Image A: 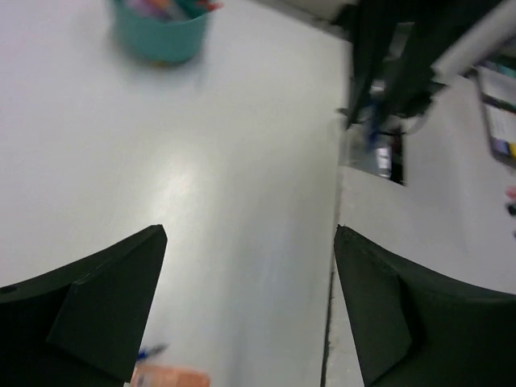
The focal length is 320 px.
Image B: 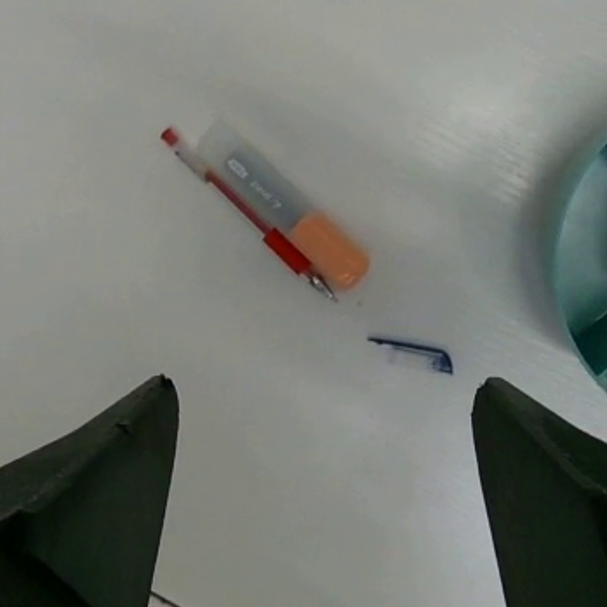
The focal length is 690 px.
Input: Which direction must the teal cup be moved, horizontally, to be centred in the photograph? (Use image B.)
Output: left
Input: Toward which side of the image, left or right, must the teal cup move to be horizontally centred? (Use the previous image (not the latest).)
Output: right
